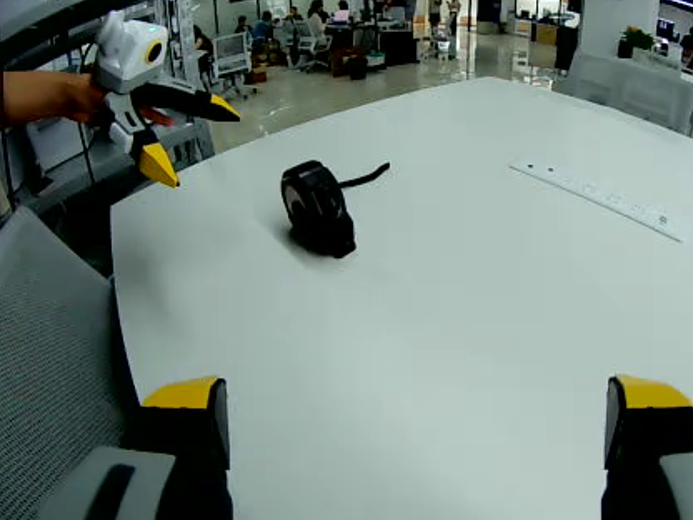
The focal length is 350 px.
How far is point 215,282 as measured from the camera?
37.2cm

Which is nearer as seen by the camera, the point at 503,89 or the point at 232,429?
the point at 232,429

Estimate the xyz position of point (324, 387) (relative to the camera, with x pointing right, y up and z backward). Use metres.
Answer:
(-0.021, -0.099, -0.264)

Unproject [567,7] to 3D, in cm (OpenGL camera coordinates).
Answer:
(334.5, 401.1, -369.8)

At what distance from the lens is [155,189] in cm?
57.8

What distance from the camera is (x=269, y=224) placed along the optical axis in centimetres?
44.5

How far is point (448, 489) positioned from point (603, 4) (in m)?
5.830

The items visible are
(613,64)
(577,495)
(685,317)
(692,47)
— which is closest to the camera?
(577,495)

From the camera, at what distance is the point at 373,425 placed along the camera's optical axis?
0.234 meters

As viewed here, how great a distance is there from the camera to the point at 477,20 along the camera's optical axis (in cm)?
451.9

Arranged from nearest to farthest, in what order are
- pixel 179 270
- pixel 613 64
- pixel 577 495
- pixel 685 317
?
pixel 577 495 < pixel 685 317 < pixel 179 270 < pixel 613 64

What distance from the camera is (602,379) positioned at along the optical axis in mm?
217

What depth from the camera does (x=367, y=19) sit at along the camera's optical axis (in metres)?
4.544

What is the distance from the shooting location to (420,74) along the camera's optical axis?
4.111m

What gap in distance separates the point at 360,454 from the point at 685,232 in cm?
49.0

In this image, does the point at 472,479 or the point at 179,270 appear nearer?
the point at 472,479

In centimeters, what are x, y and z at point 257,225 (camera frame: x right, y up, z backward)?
(-11.6, 4.1, -44.6)

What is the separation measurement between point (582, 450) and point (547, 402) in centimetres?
4.9

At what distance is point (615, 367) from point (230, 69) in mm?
4318

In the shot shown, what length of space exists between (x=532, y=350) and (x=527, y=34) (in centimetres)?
622.2

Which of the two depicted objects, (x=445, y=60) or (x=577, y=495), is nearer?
(x=577, y=495)

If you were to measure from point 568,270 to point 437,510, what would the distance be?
26.9cm

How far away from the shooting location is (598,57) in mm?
760
